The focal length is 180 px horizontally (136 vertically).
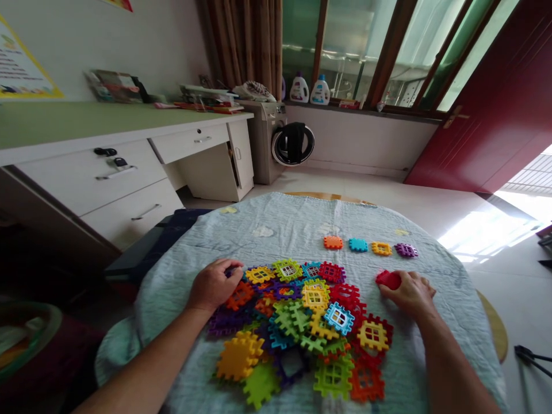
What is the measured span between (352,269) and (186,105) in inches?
52.37

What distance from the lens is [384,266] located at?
0.43 m

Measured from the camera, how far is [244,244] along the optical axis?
1.726ft

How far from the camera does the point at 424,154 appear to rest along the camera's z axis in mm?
1617

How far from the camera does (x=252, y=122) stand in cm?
133.0

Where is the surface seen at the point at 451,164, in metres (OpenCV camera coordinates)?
(2.020, -0.655, 1.634)

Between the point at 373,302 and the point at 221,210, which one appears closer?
the point at 373,302

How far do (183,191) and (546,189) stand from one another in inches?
206.36

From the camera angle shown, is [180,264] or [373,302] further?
[180,264]

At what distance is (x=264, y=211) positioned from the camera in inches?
25.91

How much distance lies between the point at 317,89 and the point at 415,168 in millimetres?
1541

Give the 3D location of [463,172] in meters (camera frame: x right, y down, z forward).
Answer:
(2.282, -0.565, 1.694)

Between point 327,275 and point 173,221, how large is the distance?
0.52 metres

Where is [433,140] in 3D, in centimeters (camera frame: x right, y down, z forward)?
(156.9, -90.1, 145.8)

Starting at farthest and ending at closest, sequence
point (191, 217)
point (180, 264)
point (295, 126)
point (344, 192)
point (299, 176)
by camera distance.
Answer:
point (299, 176), point (344, 192), point (295, 126), point (191, 217), point (180, 264)

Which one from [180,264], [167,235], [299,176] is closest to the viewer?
[180,264]

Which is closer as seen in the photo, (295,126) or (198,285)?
(198,285)

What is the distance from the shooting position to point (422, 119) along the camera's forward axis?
1466mm

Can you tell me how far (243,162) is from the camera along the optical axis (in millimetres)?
1361

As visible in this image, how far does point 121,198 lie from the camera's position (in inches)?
26.20

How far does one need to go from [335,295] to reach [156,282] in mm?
371

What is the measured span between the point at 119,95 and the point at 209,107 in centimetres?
39.2

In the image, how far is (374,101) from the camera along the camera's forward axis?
156.3 cm
